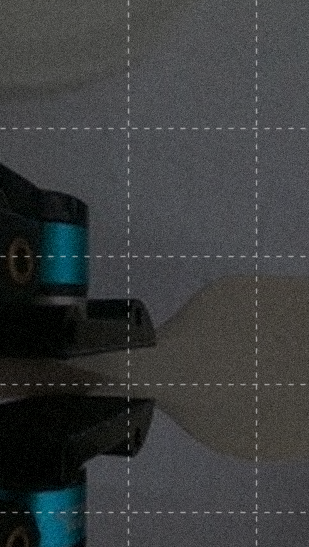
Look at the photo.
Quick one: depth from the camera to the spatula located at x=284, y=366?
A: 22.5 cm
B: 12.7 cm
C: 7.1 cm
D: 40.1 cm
B: 12.7 cm
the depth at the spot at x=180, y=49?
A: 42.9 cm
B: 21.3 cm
B: 21.3 cm
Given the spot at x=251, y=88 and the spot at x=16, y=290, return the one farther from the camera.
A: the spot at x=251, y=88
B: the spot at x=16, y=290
A: the spot at x=251, y=88
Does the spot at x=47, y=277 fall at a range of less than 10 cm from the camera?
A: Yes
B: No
A: Yes
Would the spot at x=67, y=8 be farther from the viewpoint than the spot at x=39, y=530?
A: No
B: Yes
B: Yes
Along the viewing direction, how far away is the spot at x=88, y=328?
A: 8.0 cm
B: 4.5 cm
A: 8.0 cm
